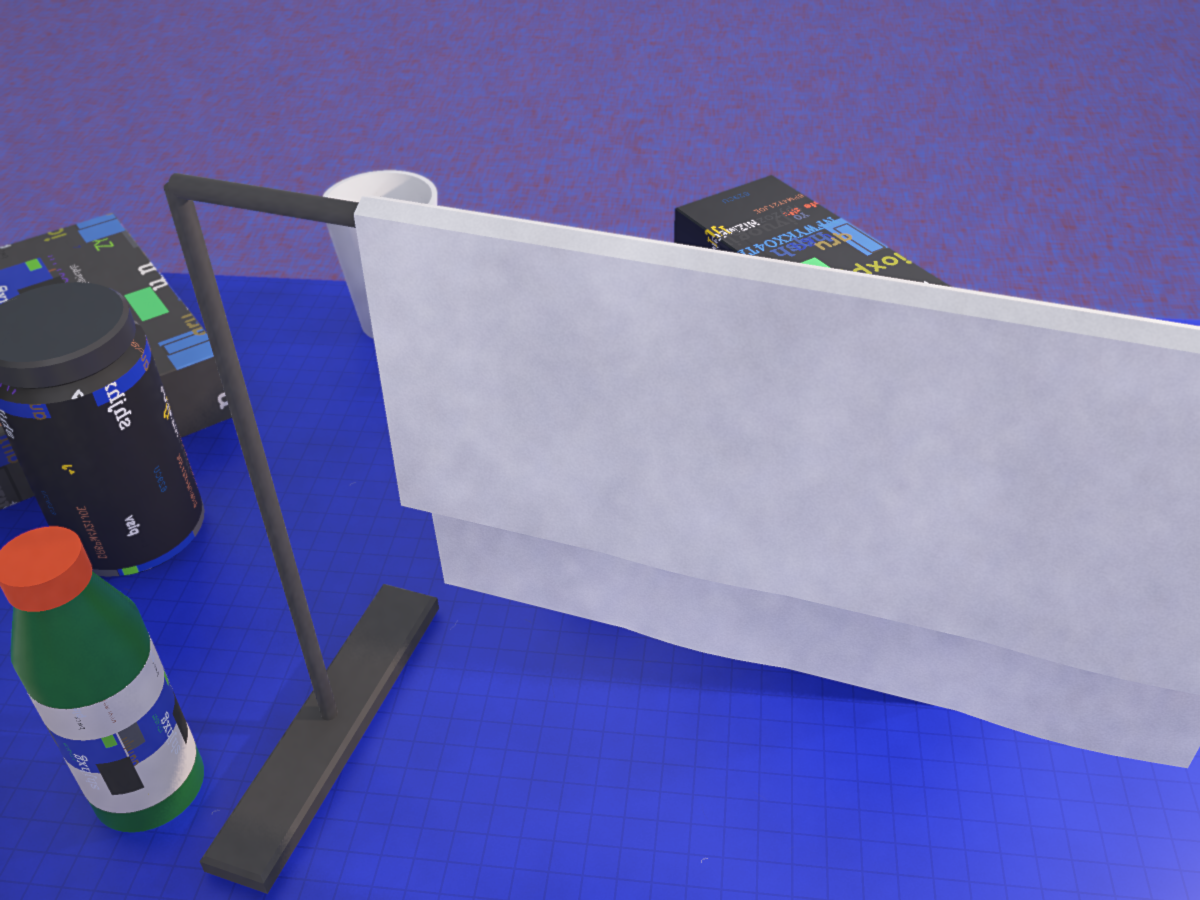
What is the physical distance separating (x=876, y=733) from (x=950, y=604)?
0.199m

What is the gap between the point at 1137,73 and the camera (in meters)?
2.762

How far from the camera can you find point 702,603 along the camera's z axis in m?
0.403

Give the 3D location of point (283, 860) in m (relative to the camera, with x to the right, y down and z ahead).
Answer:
(-0.129, 0.168, 0.476)

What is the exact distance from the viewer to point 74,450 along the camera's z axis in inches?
21.44

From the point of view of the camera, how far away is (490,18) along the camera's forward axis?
123.46 inches

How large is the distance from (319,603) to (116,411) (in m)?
0.135

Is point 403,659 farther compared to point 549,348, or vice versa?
point 403,659

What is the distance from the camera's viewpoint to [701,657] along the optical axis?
1.827 ft

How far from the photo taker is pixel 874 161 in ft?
8.076

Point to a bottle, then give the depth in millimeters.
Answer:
(98, 683), 435 millimeters

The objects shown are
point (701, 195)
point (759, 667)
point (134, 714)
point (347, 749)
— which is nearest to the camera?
point (134, 714)

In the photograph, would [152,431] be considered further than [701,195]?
No

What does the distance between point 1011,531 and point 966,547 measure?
0.55 inches

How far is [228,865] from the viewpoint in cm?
46.8

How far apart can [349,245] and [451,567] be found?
1.082 feet

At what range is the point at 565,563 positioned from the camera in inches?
16.39

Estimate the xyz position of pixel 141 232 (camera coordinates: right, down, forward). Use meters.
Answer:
(-0.911, -0.432, 2.315)
